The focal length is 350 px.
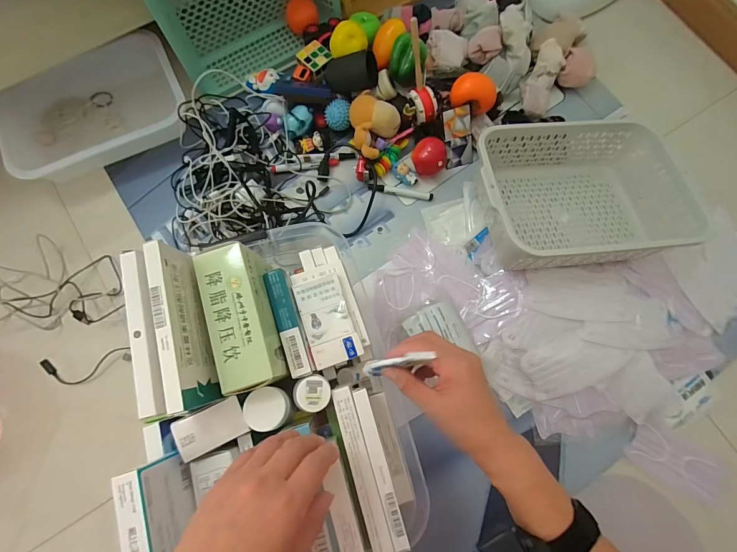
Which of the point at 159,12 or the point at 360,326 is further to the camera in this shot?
the point at 159,12

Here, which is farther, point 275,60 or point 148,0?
point 275,60

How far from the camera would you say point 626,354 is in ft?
1.98

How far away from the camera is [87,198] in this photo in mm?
719

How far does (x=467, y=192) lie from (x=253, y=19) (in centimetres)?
58.3

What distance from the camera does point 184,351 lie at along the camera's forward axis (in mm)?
310

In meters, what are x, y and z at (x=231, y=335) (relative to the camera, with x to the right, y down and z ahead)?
(-0.132, 0.057, 0.340)

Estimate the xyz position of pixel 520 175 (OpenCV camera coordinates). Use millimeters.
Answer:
(305, -202, 709)

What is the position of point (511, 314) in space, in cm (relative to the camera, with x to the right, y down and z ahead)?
(25.0, 6.7, 61.7)

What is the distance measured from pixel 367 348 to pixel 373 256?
0.925ft

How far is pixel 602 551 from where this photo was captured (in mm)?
273

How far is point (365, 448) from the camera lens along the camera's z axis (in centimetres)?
34.6

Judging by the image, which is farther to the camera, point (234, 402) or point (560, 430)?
point (560, 430)

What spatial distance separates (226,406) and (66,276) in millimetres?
530

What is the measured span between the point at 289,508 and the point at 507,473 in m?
0.18

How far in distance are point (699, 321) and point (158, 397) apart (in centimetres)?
85.7

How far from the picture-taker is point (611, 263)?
0.65 m

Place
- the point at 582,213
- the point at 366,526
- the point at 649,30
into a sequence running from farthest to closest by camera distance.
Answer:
the point at 649,30 > the point at 582,213 > the point at 366,526

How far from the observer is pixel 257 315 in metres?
0.35

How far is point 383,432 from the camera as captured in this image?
408 mm

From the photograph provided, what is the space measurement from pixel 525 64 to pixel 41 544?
124.9 centimetres

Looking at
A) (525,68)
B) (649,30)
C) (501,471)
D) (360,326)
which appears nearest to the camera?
(501,471)

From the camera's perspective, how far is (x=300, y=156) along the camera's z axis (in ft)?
2.29
